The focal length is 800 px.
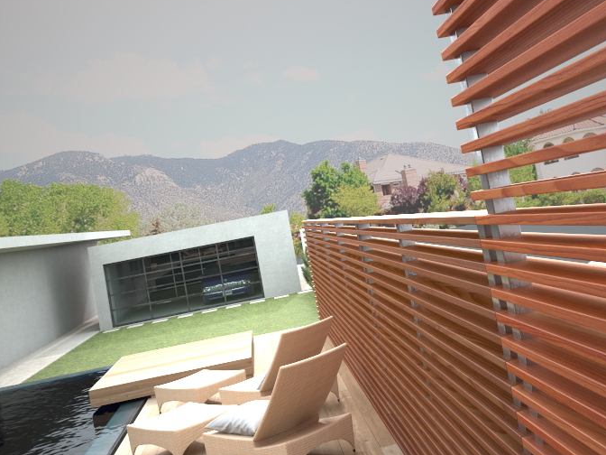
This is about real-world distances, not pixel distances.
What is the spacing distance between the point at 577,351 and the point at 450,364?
5.52 ft

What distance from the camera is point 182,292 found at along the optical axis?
90.2ft

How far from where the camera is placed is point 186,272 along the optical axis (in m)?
27.5

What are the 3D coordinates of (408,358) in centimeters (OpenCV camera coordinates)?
(65, 79, 498)

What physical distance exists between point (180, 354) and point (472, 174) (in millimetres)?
9339

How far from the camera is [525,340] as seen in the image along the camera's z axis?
2.71 m

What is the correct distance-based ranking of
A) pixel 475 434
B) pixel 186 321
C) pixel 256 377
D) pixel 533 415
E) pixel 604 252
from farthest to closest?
pixel 186 321, pixel 256 377, pixel 475 434, pixel 533 415, pixel 604 252

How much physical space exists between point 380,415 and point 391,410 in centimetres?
92

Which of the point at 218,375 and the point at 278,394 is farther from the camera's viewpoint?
the point at 218,375

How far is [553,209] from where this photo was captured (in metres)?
2.27

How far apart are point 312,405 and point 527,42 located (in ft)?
15.2

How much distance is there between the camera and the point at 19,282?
2419 cm

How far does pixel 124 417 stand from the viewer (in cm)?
936

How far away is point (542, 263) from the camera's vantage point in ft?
8.35

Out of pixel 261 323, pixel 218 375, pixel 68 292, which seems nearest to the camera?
pixel 218 375

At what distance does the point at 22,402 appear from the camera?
11754mm

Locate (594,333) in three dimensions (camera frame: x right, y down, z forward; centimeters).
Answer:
(79, 28, 221)

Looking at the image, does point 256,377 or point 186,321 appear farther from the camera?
point 186,321

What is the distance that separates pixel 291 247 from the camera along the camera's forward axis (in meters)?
27.5

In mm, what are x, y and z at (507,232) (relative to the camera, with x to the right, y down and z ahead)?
(697, 15, 2734)

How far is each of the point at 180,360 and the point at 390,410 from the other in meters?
5.23

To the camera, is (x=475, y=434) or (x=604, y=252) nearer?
(x=604, y=252)

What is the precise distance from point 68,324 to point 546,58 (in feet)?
94.8
